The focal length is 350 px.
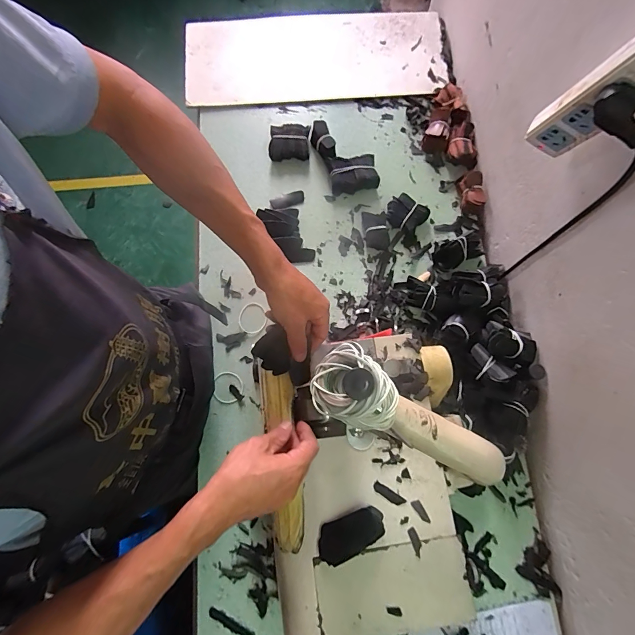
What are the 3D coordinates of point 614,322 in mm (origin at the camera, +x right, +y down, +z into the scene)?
(344, 6, 409)

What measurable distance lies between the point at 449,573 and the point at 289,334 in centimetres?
33.8

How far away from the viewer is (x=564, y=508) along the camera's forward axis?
51.6 centimetres

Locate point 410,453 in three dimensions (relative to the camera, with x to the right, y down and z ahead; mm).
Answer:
(116, 170, 442)

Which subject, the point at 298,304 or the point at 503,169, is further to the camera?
the point at 503,169

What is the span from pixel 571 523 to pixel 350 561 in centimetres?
33.7

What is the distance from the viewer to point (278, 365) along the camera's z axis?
0.45 m

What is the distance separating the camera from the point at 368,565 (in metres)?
0.41

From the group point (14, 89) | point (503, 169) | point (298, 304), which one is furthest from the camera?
point (503, 169)

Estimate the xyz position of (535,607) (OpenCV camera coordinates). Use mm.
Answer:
(326, 434, 527)

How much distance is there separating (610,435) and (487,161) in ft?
1.60

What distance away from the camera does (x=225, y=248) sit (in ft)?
2.15

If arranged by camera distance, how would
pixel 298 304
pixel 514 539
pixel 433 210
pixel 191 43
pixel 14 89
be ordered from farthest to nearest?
pixel 191 43 > pixel 433 210 > pixel 514 539 > pixel 298 304 > pixel 14 89

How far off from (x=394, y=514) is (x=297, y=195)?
1.807ft

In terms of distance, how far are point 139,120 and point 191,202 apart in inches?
3.38

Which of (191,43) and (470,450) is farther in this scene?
(191,43)

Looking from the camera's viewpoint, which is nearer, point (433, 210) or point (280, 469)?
point (280, 469)

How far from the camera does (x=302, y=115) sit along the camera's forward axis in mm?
731

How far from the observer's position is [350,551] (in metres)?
0.41

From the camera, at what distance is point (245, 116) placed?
727 millimetres

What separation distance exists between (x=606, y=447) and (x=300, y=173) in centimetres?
64.5

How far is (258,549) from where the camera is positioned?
53.5 centimetres

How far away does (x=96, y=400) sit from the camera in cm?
27.8
